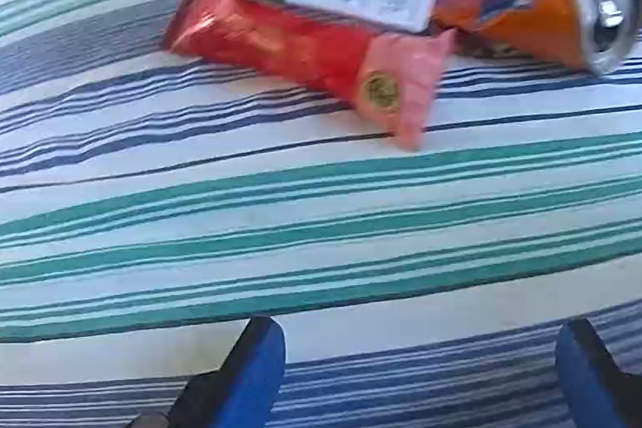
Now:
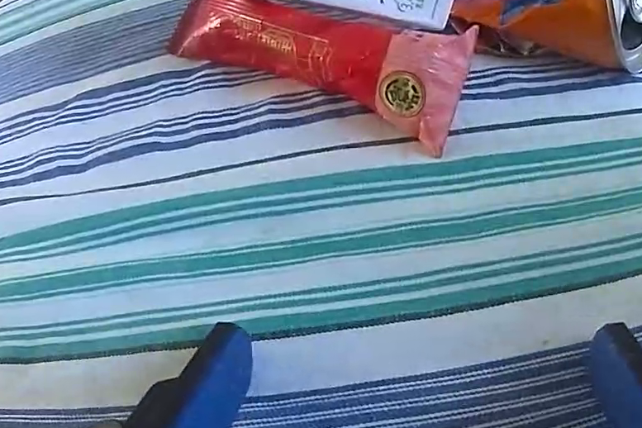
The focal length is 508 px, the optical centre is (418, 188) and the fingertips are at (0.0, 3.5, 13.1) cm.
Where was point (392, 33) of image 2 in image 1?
[372, 35]
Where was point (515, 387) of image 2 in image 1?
[480, 362]
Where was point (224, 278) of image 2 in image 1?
[211, 262]
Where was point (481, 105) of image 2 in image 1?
[455, 103]
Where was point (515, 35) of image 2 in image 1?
[491, 37]
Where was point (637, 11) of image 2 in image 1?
[607, 17]
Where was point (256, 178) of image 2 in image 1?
[242, 169]
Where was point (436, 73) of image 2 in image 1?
[413, 73]
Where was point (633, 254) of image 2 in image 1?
[594, 244]
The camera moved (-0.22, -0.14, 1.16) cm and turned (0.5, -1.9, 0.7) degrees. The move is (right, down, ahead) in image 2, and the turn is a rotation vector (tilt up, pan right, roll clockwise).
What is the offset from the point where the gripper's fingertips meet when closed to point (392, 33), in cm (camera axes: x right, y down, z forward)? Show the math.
Same point in image 1: (372, 35)
Lens distortion: small
With the camera's turn undone = (372, 35) rotated by (-0.5, 1.9, -0.7) degrees = (387, 41)
Disparity in y = 41 - 33 = 8 px, too small to triangulate
Depth by eye ≈ 15.0 cm
Right of the camera = (x - centre x) × depth / focal length = (392 - 418) × 15.0 / 508 = -0.8 cm
Down from the camera = (y - centre y) × depth / focal length = (33 - 188) × 15.0 / 508 = -4.6 cm
Offset = (right, down, depth) - fingertips = (-0.8, -4.6, 15.0) - (0.0, 3.5, 13.1) = (-0.8, -8.1, 1.9) cm
Between the fingers? no
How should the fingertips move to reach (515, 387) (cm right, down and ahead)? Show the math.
Same point in image 1: (480, 362)
Lens distortion: too large to triangulate
Depth by eye ≈ 11.4 cm
Right of the camera ≈ 2.3 cm
Down from the camera ≈ 4.8 cm
Offset = (right, down, depth) - fingertips = (2.3, 4.8, 11.4) - (0.0, 3.5, 13.1) = (2.3, 1.3, -1.7) cm
Between the fingers? maybe
